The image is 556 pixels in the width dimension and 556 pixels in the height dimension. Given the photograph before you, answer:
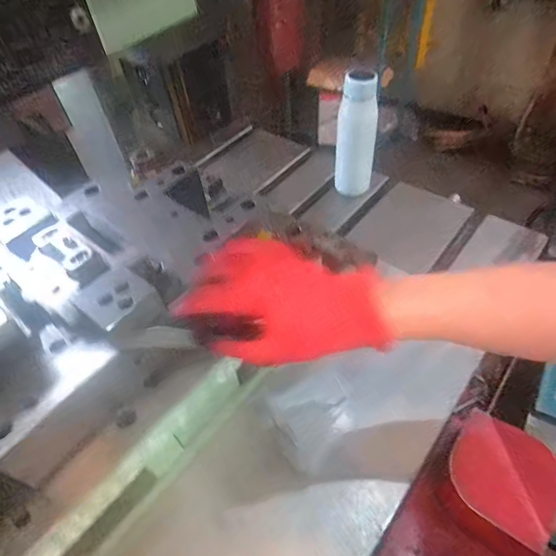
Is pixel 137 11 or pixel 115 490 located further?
pixel 115 490

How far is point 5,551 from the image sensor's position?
351 millimetres

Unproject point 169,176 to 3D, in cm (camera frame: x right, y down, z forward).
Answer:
(-15.9, -14.9, 60.1)

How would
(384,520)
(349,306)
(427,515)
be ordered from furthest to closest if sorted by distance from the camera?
(427,515)
(384,520)
(349,306)

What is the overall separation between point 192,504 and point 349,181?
1.972ft

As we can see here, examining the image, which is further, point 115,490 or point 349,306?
point 115,490

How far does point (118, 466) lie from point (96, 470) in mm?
21

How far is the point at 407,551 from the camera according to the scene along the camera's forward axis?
0.503 m

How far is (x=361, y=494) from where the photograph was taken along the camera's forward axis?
0.469 metres

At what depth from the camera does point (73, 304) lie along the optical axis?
40.5 cm

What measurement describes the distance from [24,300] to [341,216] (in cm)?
59.3

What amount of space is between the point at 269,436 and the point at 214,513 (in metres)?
0.103

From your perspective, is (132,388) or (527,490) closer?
(132,388)

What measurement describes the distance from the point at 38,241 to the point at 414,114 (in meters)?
2.469

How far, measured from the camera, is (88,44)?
0.201 m

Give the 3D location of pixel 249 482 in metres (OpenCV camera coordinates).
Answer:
(-0.033, 0.244, 0.489)

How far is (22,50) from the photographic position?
0.183 metres

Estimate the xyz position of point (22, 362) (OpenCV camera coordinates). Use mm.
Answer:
(-239, 79, 384)

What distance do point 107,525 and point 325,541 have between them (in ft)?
0.802

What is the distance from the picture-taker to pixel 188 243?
483mm

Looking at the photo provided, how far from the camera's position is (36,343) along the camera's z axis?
39.7 centimetres

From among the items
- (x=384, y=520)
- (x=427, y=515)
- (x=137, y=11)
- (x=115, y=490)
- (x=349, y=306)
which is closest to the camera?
(x=137, y=11)

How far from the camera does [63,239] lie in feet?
1.427
